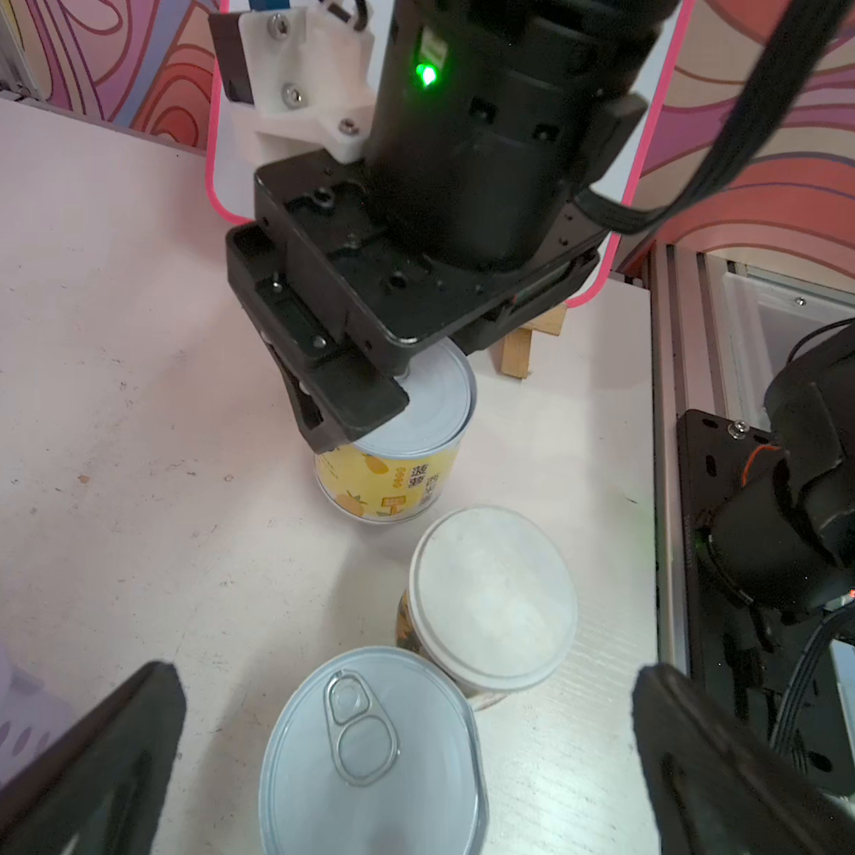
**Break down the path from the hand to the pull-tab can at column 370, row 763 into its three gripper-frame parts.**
12 mm left / 77 mm down / 30 mm forward

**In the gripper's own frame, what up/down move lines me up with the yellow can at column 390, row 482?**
28 mm down

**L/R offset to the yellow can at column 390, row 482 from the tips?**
6 mm left

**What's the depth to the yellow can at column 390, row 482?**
about 207 mm

